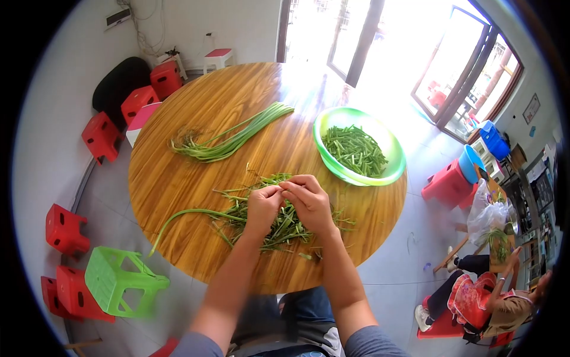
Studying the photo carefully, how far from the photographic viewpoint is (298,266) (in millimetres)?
387

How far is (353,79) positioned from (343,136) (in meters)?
1.98

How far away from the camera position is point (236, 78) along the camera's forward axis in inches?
28.62

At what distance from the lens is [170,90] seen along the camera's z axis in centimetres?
133.6

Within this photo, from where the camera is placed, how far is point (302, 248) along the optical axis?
409mm

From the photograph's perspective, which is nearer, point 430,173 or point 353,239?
point 353,239

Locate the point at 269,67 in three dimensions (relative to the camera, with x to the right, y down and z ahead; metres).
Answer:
(-0.109, -0.619, 0.822)

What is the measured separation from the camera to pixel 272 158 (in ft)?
1.73

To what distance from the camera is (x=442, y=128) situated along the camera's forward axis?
7.043 feet

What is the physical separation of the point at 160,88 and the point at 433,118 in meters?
3.88

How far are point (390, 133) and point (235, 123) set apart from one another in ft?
1.72

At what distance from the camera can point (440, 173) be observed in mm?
1330

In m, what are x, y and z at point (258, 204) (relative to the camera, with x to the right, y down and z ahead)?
(-0.056, 0.037, 0.326)

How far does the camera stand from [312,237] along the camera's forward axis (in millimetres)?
421

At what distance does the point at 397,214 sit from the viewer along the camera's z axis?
477mm

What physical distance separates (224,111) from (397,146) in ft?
2.02

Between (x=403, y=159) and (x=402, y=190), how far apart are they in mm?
120

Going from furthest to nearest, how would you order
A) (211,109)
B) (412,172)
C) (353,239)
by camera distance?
1. (412,172)
2. (211,109)
3. (353,239)

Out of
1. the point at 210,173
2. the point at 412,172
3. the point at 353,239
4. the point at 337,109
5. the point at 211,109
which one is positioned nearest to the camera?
the point at 353,239

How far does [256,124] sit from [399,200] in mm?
526

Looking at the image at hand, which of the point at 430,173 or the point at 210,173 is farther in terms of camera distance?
the point at 430,173

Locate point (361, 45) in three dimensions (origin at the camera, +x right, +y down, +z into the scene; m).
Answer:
(0.859, -1.655, 1.583)
